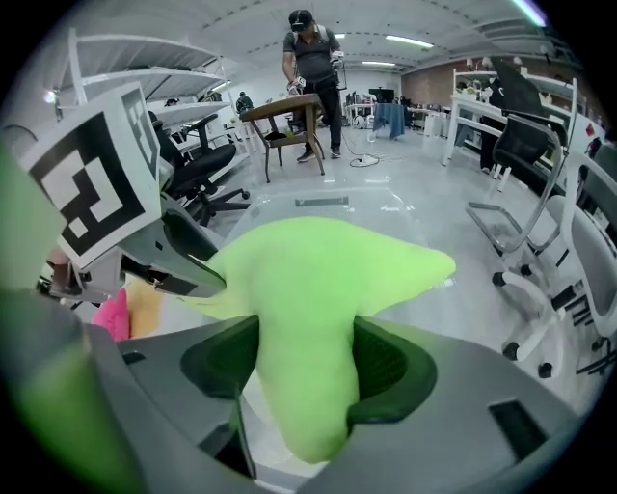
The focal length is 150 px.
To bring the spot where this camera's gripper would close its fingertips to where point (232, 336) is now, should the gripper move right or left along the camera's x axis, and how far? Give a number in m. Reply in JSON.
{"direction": "left", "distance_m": 0.028}

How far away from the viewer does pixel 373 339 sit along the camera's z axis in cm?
6.3

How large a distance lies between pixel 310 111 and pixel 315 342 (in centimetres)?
136.8

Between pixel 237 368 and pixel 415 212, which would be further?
pixel 415 212

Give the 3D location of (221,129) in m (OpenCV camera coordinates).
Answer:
(-1.482, -2.017, 1.993)

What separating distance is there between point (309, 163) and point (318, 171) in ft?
1.058

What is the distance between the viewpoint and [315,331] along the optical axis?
81mm

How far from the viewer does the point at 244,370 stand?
6.7 cm

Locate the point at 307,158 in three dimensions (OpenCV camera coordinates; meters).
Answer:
(0.028, -1.062, 1.683)

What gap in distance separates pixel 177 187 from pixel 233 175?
1.591m

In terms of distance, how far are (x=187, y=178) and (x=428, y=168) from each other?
2.024 metres

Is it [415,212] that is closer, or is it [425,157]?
[415,212]

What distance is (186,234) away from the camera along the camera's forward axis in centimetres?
15.6

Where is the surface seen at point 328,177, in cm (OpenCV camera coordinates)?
(21.1, -59.9, 124.3)

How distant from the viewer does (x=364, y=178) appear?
1.133 metres

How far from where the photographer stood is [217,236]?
524mm

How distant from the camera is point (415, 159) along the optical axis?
1366mm

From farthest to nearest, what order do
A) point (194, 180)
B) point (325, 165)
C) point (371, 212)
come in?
point (325, 165) → point (194, 180) → point (371, 212)

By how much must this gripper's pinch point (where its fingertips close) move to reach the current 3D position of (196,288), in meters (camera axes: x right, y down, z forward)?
(-0.093, -0.011, 0.007)

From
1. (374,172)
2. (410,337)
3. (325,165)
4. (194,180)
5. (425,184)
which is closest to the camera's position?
(410,337)

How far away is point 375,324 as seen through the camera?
6.9cm

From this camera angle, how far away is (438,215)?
69.1 cm

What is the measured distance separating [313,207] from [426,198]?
914 millimetres

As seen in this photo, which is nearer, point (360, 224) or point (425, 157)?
point (360, 224)

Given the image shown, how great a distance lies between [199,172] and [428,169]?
1.922m

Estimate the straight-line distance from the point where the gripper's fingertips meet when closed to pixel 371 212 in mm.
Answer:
412

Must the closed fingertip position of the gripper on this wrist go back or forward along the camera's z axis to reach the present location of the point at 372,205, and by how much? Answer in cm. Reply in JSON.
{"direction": "forward", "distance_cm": 30.9}
